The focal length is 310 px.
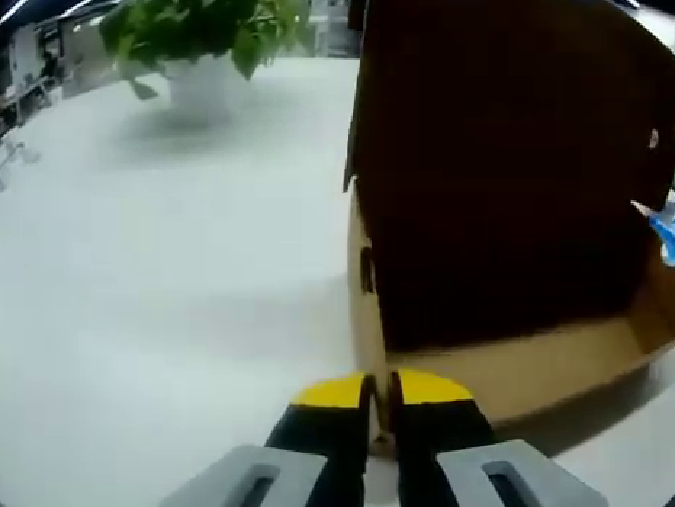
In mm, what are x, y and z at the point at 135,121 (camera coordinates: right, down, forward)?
(-443, -265, 505)

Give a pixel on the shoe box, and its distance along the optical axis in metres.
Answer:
(518,326), 0.201 metres

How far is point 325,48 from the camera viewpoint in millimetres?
2490

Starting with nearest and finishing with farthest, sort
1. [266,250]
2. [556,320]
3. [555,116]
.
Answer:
1. [555,116]
2. [556,320]
3. [266,250]

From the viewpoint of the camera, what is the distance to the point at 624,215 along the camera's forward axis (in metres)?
0.195

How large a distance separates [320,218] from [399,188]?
0.123m

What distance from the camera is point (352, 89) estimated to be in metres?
0.611

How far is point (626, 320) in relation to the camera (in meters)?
0.188

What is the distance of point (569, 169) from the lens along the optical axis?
7.23 inches

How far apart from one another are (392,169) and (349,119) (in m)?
0.338

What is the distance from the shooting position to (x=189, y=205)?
314 mm

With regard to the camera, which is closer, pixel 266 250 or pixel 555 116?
pixel 555 116

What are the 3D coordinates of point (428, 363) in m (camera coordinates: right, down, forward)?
(0.058, 0.073, 0.186)

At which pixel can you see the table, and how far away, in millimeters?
(170, 254), 263 millimeters

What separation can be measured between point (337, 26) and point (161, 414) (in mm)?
2986

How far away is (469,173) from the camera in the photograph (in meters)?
0.189

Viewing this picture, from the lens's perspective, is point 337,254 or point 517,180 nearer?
point 517,180

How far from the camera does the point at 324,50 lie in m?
2.527

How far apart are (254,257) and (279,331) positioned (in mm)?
78
